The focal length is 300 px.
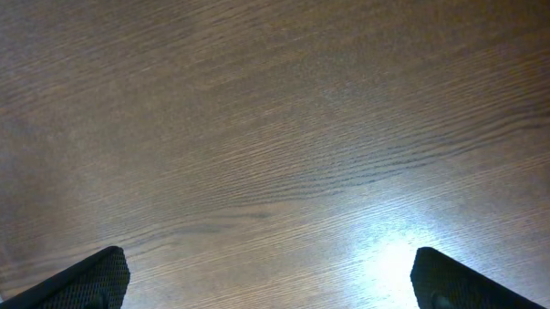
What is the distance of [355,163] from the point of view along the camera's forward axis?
0.282 meters

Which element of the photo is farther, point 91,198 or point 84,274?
point 91,198

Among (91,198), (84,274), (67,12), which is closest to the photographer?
(84,274)

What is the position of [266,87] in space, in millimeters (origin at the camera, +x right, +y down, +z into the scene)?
(-8, -61, 269)

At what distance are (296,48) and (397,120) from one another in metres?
0.113

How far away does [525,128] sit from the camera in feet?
0.901

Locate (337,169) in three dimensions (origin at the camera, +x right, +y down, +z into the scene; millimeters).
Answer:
(60, 14, 283)

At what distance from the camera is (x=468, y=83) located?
26.7cm

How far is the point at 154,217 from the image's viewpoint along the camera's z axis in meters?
0.293

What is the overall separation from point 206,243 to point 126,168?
10.9cm

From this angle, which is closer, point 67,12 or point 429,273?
point 429,273

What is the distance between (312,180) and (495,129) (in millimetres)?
175

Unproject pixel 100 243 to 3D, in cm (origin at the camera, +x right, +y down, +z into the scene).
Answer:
(-18.0, 9.2, 29.9)

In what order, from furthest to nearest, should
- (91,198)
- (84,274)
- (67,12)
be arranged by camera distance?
(91,198), (67,12), (84,274)

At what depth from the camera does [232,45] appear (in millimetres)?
262

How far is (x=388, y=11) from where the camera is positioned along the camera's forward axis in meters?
0.256

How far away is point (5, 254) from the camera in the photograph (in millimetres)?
302

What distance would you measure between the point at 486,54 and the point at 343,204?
0.605ft

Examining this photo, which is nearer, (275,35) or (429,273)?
(429,273)

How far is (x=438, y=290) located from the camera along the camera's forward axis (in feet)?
0.267

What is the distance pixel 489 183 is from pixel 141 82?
341 millimetres

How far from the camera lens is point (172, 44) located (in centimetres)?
26.2

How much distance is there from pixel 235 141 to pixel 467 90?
0.216 metres
